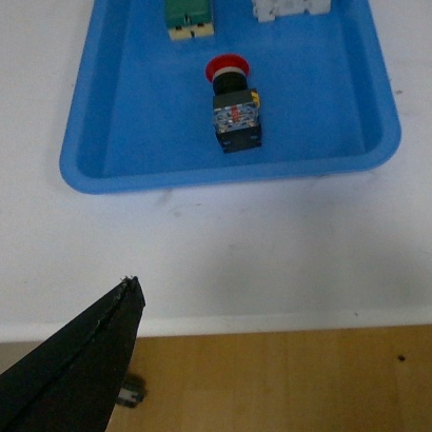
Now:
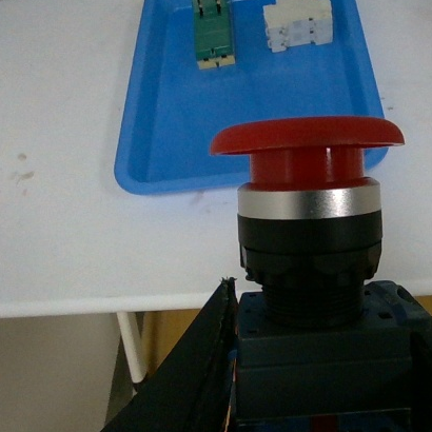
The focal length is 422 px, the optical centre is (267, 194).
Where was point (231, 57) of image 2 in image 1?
[209, 26]
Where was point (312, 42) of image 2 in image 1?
[306, 11]
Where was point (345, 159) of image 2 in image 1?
moved
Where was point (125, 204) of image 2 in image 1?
[75, 204]
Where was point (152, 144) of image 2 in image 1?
[110, 130]
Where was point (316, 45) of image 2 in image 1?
[311, 15]
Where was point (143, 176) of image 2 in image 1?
[98, 170]
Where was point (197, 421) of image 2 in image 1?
on the gripper
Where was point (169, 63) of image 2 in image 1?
[134, 32]
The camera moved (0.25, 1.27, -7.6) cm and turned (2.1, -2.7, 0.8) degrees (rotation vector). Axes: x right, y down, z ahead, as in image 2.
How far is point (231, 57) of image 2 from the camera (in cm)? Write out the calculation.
Match in image 1: (209, 26)
Lens distortion: small
Without the rotation = (209, 26) rotated by (-2.1, 2.7, -0.8) degrees = (228, 45)
Shift in y = 45 - 57 = -12 px
Pixels from centre = 45 - 194 = -149 px
Depth = (focal length * move down - pixels from centre * move ahead) / shift = (422 * 1.27 - (-149) * (-7.6)) / (-12) = (535.94 - 1132.4) / (-12) = -596.46 / (-12) = 49.7 cm
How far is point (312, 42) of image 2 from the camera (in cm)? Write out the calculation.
Match in image 1: (306, 11)
Lens distortion: small
Without the rotation = (306, 11) rotated by (-2.1, 2.7, -0.8) degrees = (323, 28)
Shift in y = 28 - 42 = -14 px
Pixels from centre = 28 - 194 = -166 px
Depth = (focal length * move down - pixels from centre * move ahead) / shift = (422 * 1.27 - (-166) * (-7.6)) / (-14) = (535.94 - 1261.6) / (-14) = -725.66 / (-14) = 51.8 cm
